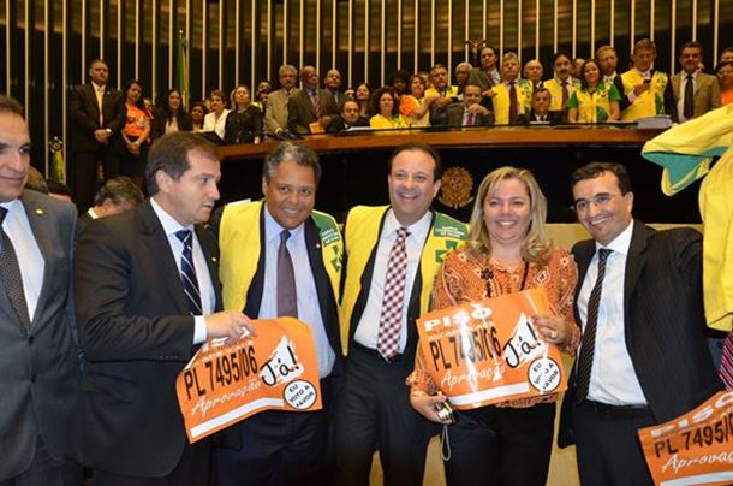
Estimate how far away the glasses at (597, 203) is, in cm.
172.3
